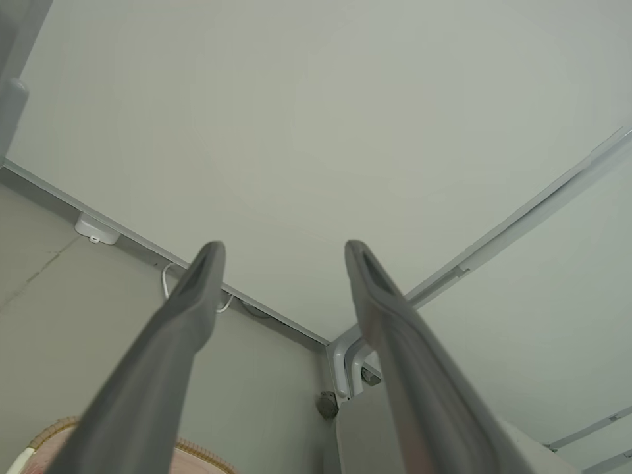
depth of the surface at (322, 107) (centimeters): 60.1
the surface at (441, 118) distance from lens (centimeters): 63.3
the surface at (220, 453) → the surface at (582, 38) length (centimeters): 100.7
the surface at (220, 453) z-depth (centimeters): 59.4
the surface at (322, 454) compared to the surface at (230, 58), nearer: surface at (230, 58)
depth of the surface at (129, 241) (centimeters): 78.5
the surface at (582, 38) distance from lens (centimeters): 57.0
